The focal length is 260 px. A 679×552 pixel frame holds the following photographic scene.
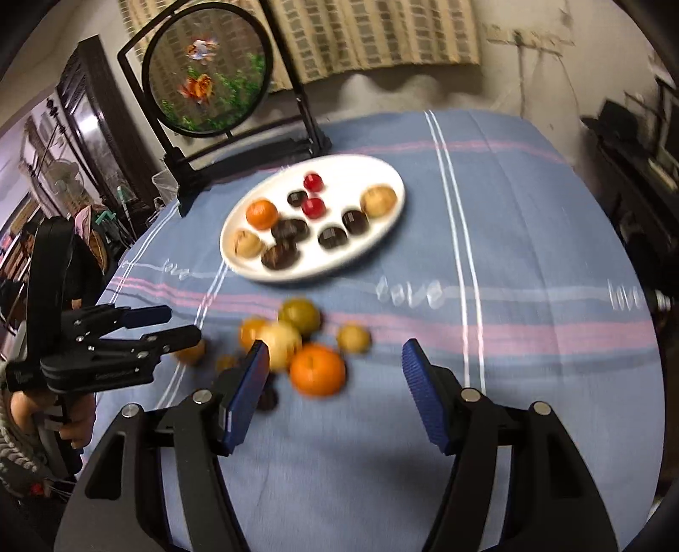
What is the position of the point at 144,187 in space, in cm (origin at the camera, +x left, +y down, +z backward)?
(121.0, -55.1, -122.6)

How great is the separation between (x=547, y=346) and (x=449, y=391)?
0.515 ft

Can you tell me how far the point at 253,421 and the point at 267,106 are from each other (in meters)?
1.22

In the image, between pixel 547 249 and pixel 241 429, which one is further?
pixel 547 249

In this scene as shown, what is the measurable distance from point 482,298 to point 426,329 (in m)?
0.06

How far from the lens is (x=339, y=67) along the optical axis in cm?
77.2

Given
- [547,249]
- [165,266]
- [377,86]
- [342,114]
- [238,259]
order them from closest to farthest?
[547,249]
[238,259]
[165,266]
[377,86]
[342,114]

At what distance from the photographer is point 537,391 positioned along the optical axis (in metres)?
0.14

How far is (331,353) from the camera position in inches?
7.92

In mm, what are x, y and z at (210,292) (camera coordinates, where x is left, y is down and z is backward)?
(175, 22, -325)

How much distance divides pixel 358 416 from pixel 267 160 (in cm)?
49.0

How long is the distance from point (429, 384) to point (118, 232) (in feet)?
7.86

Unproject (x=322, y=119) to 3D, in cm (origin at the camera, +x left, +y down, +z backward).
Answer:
(7.4, -69.4, -101.1)

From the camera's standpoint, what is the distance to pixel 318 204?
0.33m

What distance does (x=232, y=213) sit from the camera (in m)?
0.38

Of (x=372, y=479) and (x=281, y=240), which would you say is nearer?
(x=372, y=479)

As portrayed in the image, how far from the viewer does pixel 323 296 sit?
0.27 m

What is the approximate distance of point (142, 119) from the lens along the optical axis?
1032 mm

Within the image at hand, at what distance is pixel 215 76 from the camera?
1.121ft

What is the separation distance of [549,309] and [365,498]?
0.710 feet

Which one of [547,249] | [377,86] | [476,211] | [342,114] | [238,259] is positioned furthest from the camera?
[342,114]

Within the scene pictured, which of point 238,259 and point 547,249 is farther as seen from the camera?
point 238,259

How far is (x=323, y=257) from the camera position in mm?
300
